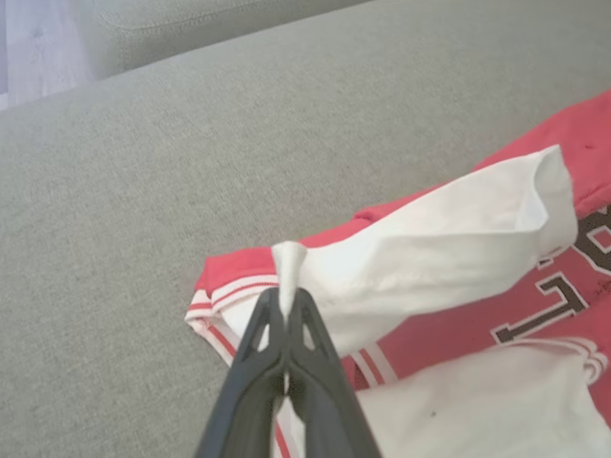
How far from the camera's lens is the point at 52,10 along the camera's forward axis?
131.1cm

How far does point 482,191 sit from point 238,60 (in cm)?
32.3

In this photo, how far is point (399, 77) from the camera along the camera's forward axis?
0.336 metres

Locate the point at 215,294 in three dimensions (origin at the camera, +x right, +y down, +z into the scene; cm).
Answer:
(-4.7, 3.4, 20.1)

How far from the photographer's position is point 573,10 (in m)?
0.404

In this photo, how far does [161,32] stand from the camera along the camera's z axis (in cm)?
54.0

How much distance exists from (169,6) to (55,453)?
57.9 cm

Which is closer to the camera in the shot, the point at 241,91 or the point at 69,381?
the point at 69,381

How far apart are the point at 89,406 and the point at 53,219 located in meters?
0.139

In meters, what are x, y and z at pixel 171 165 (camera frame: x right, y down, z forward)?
(-0.099, -0.047, 0.284)

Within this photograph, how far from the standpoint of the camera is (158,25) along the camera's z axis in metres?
0.540

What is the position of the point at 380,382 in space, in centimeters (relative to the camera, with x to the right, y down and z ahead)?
(3.6, 7.4, 18.7)

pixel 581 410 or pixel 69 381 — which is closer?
pixel 581 410

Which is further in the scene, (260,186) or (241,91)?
(241,91)

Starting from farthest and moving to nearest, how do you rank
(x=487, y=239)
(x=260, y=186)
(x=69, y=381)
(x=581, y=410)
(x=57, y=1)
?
(x=57, y=1) > (x=260, y=186) > (x=69, y=381) > (x=581, y=410) > (x=487, y=239)

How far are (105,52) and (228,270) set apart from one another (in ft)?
1.749

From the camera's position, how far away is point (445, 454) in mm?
157

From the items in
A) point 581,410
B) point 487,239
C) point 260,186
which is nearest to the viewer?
point 487,239

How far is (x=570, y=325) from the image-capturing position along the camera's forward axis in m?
0.203

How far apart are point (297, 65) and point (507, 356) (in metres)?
0.295

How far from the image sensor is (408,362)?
0.195 metres

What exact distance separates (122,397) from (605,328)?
243 millimetres

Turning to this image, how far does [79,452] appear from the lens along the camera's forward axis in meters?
0.172
